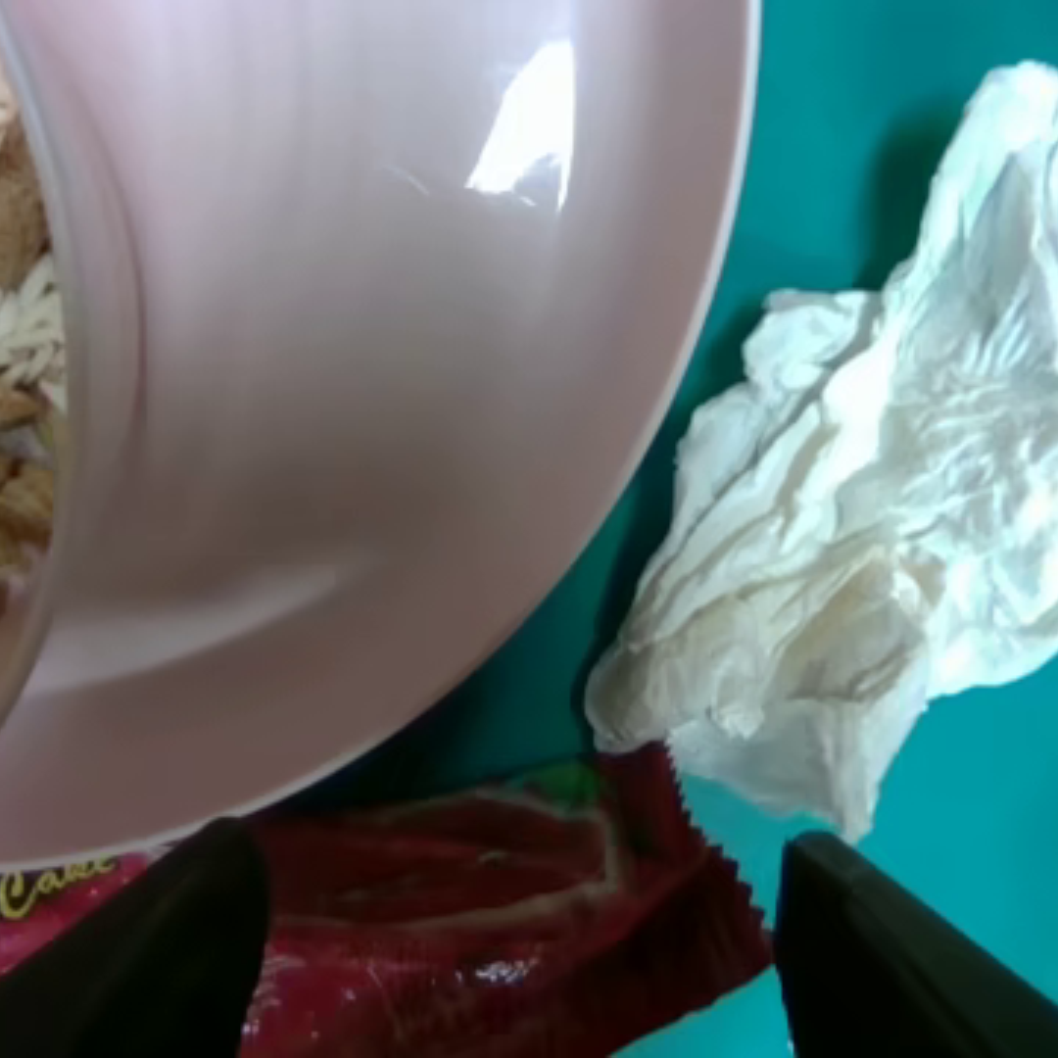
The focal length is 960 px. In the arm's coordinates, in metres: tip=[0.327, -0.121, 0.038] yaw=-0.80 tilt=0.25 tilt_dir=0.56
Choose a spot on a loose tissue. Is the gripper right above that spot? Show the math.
Loose tissue: at (909, 530)
Spot straight below the gripper: (504, 711)
Gap right in the image ≈ 0.047 m
Gap up in the image ≈ 0.030 m
Image right, in the arm's axes = (cos(yaw), sin(yaw)) = (cos(-0.80), sin(-0.80)) = (0.697, -0.717)
Image up, in the arm's axes = (-sin(yaw), cos(yaw)) = (0.717, 0.697)
Move = gap right × image right + gap up × image up = 0.047 × (0.697, -0.717) + 0.030 × (0.717, 0.697) = (0.054, -0.013) m
Goal = tip + move = (0.327, -0.121) + (0.054, -0.013) = (0.381, -0.134) m
Length of the move = √(0.054² + (-0.013)²) = 0.056 m
Lined up (within 0.02 m)? 0.056 ≥ 0.02, so no
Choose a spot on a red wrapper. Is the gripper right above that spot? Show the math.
Red wrapper: at (462, 880)
Spot straight below the gripper: (504, 711)
Gap right in the image ≈ -0.006 m
Gap up in the image ≈ -0.009 m
Image right, in the arm's axes = (cos(yaw), sin(yaw)) = (cos(-0.80), sin(-0.80)) = (0.697, -0.717)
Image up, in the arm's axes = (-sin(yaw), cos(yaw)) = (0.717, 0.697)
Move = gap right × image right + gap up × image up = -0.006 × (0.697, -0.717) + (-0.009) × (0.717, 0.697) = (-0.011, -0.002) m
Goal = tip + move = (0.327, -0.121) + (-0.011, -0.002) = (0.316, -0.123) m
Length of the move = √((-0.011)² + (-0.002)²) = 0.011 m
Lined up (within 0.02 m)? 0.011 < 0.02, so yes
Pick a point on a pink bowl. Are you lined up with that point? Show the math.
Pink bowl: at (351, 383)
Spot straight below the gripper: (504, 711)
Gap right in the image ≈ -0.020 m
Gap up in the image ≈ 0.046 m
Image right, in the arm's axes = (cos(yaw), sin(yaw)) = (cos(-0.80), sin(-0.80)) = (0.697, -0.717)
Image up, in the arm's axes = (-sin(yaw), cos(yaw)) = (0.717, 0.697)
Move = gap right × image right + gap up × image up = -0.020 × (0.697, -0.717) + 0.046 × (0.717, 0.697) = (0.019, 0.046) m
Goal = tip + move = (0.327, -0.121) + (0.019, 0.046) = (0.346, -0.075) m
Length of the move = √(0.019² + 0.046²) = 0.050 m
Lined up (within 0.02 m)? 0.050 ≥ 0.02, so no
